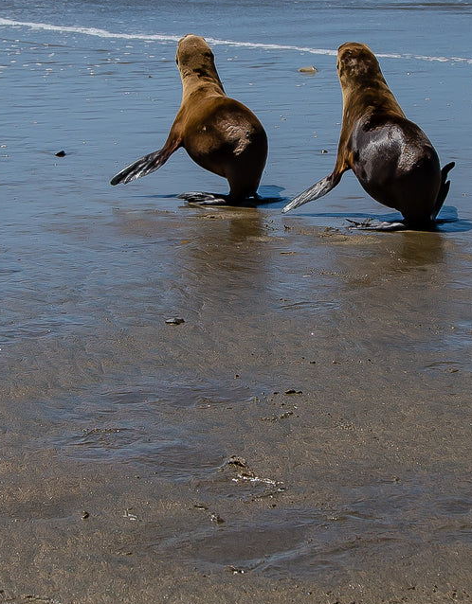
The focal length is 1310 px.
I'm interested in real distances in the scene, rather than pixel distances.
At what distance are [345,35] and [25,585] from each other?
391 inches

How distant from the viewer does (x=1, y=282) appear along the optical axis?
5.32 meters

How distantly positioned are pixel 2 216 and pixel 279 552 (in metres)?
3.73

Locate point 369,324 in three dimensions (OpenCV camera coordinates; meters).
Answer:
(0.49, 0.08, 4.78)

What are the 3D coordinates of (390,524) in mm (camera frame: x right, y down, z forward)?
(378, 538, 3223)

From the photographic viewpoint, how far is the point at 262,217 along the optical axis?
259 inches

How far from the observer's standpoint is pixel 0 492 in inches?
135

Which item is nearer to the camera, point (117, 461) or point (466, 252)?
point (117, 461)

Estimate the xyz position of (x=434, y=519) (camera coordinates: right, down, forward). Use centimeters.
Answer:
(49, 53, 324)

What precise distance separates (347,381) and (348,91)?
321cm

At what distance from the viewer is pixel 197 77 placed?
26.0 ft

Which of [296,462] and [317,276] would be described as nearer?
[296,462]

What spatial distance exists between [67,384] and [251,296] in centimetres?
117

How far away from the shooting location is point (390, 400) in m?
4.02

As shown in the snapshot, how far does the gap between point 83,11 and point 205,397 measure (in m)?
11.2

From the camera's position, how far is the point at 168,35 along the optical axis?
12.6 meters

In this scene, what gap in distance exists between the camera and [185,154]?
815 cm

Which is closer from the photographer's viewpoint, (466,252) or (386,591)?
(386,591)

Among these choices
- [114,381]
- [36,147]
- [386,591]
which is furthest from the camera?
[36,147]

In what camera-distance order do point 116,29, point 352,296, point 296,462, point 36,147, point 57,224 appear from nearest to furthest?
point 296,462 < point 352,296 < point 57,224 < point 36,147 < point 116,29

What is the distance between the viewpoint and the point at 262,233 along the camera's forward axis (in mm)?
6237

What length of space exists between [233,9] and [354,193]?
310 inches

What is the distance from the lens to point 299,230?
20.7 feet
